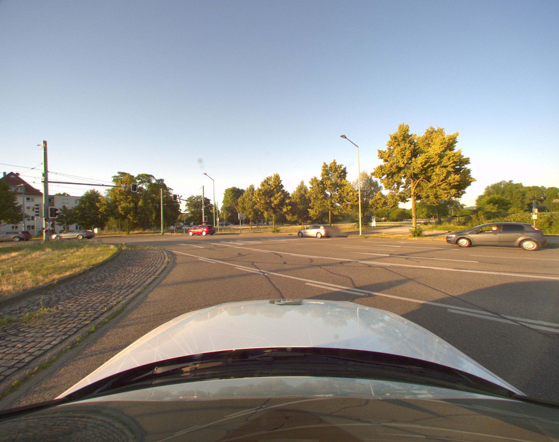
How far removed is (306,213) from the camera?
125 feet

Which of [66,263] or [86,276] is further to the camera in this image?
[66,263]

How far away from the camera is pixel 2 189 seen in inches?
1364

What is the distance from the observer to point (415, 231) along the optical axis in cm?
1895

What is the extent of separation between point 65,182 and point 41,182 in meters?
1.52

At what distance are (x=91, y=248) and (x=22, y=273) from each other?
306 inches

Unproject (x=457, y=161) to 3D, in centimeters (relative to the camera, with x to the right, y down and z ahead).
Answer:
(1323, -438, 1589)

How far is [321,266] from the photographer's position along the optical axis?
729cm

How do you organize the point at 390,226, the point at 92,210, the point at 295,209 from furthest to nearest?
the point at 92,210 → the point at 390,226 → the point at 295,209

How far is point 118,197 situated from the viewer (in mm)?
38067

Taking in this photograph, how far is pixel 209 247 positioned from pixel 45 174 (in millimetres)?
16538

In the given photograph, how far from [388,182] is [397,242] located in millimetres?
6726

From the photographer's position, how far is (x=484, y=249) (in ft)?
37.4

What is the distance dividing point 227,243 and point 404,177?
17844 millimetres

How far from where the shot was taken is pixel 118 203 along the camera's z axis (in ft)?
127

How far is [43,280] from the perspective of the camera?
17.2 feet

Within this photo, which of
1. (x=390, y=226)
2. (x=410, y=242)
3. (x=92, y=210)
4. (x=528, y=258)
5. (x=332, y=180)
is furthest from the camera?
(x=92, y=210)

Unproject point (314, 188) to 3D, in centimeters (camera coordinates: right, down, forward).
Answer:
(372, -376, 2529)

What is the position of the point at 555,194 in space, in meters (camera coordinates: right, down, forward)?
(87.34, -7.95, 67.19)

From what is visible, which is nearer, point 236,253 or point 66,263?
point 66,263

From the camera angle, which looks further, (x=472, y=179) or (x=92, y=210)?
(x=92, y=210)

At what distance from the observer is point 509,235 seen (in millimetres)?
11217

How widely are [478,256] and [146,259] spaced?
1428 cm
